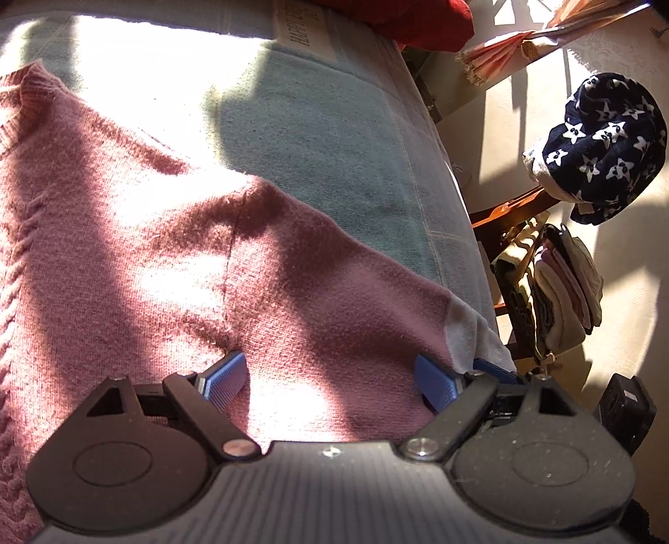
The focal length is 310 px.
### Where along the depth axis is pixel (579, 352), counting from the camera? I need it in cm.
91.0 cm.

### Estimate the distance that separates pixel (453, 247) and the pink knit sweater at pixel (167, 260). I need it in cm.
26.7 cm.

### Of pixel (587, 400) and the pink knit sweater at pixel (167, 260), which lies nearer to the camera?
The pink knit sweater at pixel (167, 260).

